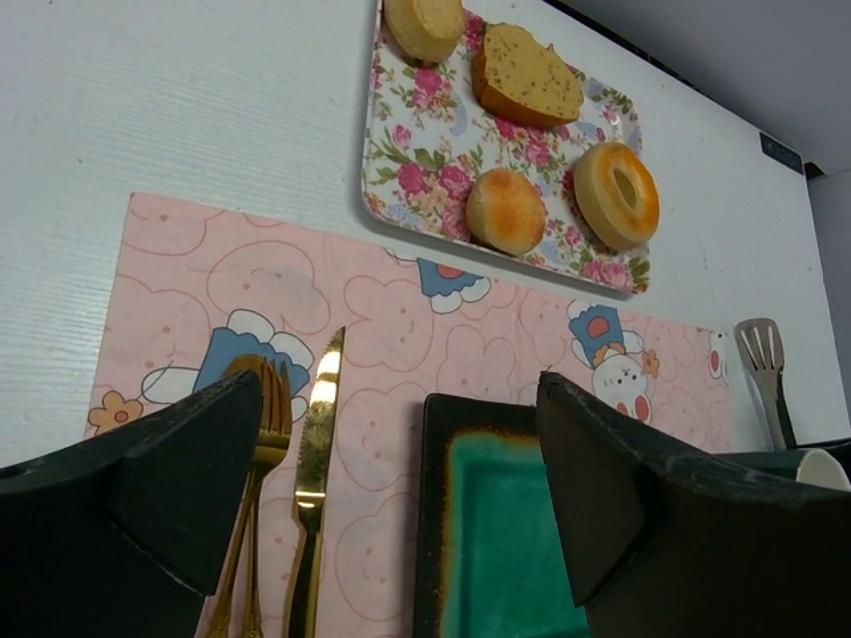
What's farther from the viewpoint: the pink placemat @ (217, 285) or the small bun @ (507, 213)?
It would be the small bun.
How far from the camera would you say the black-and-teal square plate @ (492, 577) is?
Somewhere near 13.7 inches.
How wide should I open the fingers to get around the small bun @ (507, 213)?
I'd put it at 2.4 inches.
